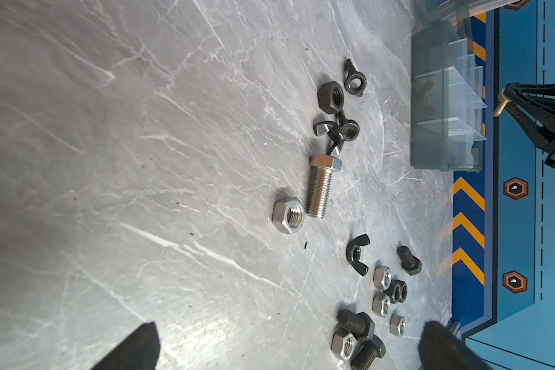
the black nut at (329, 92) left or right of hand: right
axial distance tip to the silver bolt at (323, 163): 145 millimeters
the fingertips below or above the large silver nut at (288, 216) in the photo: below
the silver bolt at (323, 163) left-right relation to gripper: right
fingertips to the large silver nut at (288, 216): 119 millimeters
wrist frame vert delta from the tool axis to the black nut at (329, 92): up: 46 millimeters
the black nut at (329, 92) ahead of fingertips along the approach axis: 184 millimeters
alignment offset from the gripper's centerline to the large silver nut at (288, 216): right: 1 millimeter, down: 28 millimeters
